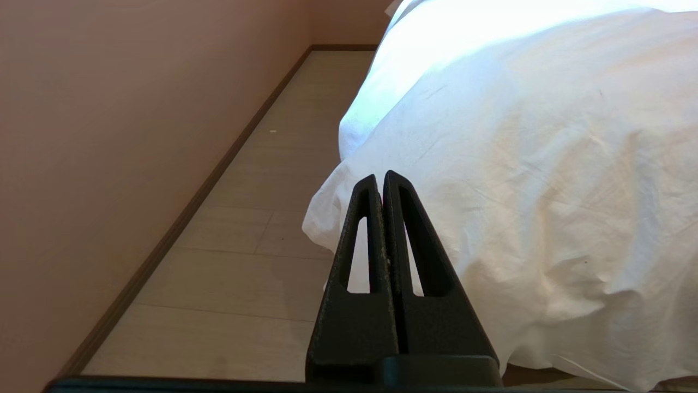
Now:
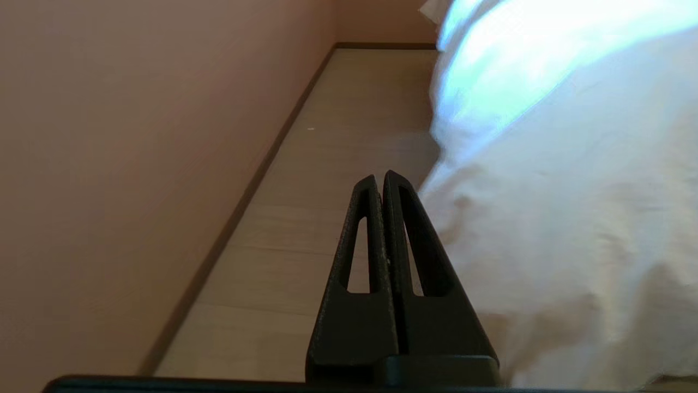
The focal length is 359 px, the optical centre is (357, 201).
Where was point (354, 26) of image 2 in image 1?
[329, 28]
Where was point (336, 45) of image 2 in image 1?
[312, 46]
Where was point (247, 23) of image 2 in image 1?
[193, 29]
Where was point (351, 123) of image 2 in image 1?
[314, 125]
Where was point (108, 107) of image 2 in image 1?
[16, 114]
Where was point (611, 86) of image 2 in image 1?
[454, 89]
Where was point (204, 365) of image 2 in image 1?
[131, 364]
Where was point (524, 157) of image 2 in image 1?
[378, 159]
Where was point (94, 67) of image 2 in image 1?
out of view
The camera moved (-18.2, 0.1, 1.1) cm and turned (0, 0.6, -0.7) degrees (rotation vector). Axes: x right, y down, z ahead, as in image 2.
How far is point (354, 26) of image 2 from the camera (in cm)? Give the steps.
In image 1: (329, 28)
Lens distortion: small
Corrected for the turn = (329, 28) rotated by (0, -0.6, 0.7) degrees = (327, 28)
Parallax in x = 327 − 354 = -27 px
Pixels from centre = 327 − 357 = -30 px
Depth = (focal length × move right − pixels from centre × move ahead) / parallax = (359 × (-18.2) − (-30) × 1.1) / (-27) = (-6533.8 − (-33)) / (-27) = -6500.8 / (-27) = 240.8 cm
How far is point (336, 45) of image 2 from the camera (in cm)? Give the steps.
In image 1: (312, 46)
Lens distortion: small
Corrected for the turn = (312, 46) rotated by (0, -0.6, 0.7) degrees = (310, 45)
Parallax in x = 310 − 336 = -26 px
Pixels from centre = 310 − 357 = -47 px
Depth = (focal length × move right − pixels from centre × move ahead) / parallax = (359 × (-18.2) − (-47) × 1.1) / (-26) = (-6533.8 − (-51.7)) / (-26) = -6482.1 / (-26) = 249.3 cm
